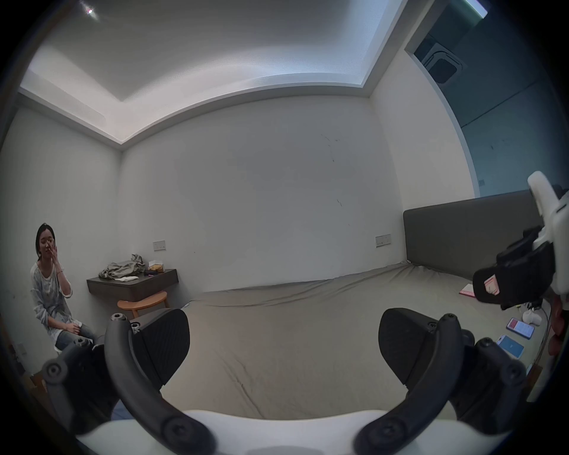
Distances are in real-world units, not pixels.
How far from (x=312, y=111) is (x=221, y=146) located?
0.970 metres

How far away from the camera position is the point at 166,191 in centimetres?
143.2

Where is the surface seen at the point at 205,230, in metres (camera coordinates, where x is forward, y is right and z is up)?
(1.428, -0.725, -0.025)

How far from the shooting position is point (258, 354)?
56.4cm

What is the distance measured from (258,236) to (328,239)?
0.602 meters

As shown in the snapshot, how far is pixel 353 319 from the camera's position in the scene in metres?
0.713

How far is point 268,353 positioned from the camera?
0.563 m

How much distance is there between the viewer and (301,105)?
4.687ft

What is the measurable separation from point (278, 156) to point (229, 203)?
607 mm

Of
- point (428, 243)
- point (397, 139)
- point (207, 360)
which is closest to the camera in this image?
point (207, 360)

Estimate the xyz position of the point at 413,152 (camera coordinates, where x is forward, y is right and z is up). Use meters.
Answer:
(1.091, 1.128, 0.666)

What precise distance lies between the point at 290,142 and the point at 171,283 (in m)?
1.737

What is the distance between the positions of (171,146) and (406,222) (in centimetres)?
253.7

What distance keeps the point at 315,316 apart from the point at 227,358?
506 millimetres

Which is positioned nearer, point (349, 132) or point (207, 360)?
point (207, 360)

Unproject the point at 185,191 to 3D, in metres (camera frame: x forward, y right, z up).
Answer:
(1.433, -0.966, 0.360)

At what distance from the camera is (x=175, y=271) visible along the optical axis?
140.7cm

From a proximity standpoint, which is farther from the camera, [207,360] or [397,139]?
[397,139]

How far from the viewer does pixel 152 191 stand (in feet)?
4.695

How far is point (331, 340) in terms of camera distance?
1.953 feet

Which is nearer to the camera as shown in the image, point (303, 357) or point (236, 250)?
point (303, 357)

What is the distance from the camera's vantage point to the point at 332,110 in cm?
142.7

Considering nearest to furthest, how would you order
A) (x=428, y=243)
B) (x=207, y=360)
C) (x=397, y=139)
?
(x=207, y=360)
(x=428, y=243)
(x=397, y=139)
